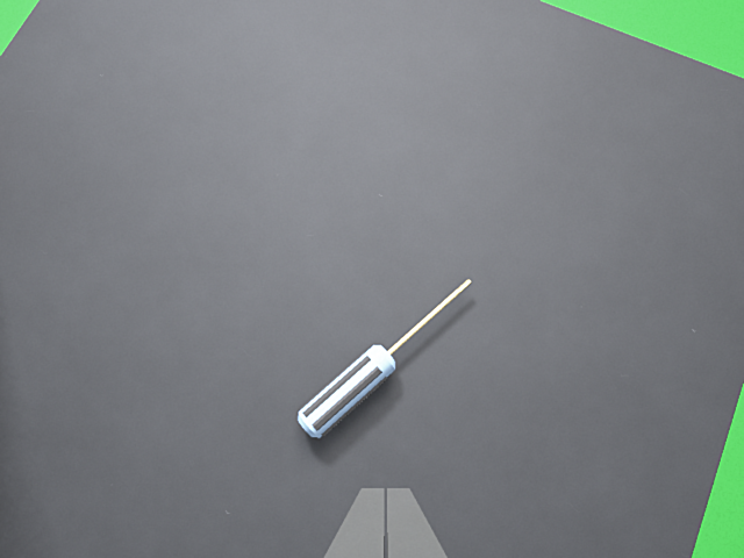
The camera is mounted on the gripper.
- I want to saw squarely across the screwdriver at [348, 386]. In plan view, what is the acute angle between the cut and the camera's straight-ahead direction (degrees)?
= 41
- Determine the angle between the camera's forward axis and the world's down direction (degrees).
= 12
